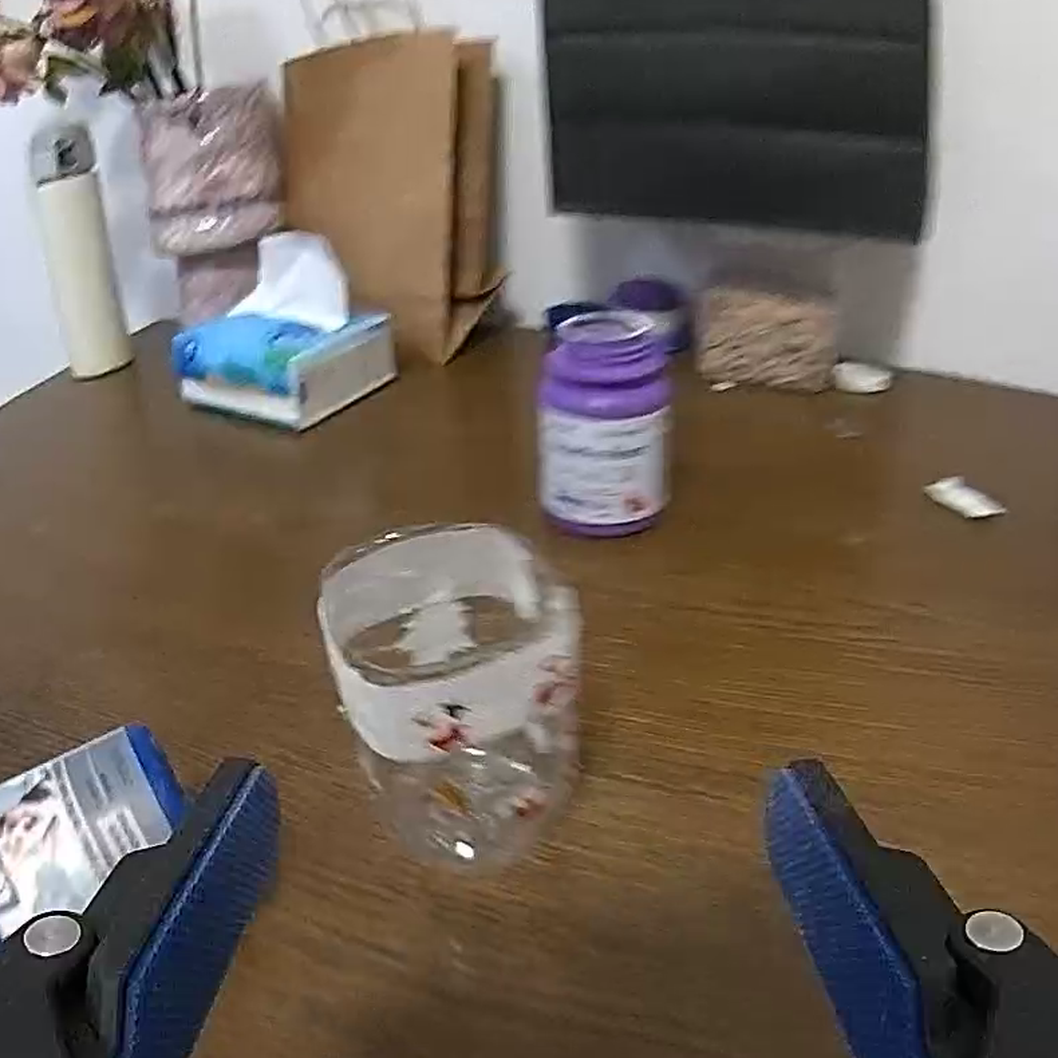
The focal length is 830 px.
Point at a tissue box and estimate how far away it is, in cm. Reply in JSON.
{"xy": [352, 360], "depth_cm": 55.5}
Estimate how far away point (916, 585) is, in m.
0.361
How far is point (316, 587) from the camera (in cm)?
38.5
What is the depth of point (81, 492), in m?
0.485
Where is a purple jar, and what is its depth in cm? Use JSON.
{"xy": [606, 390], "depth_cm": 37.1}
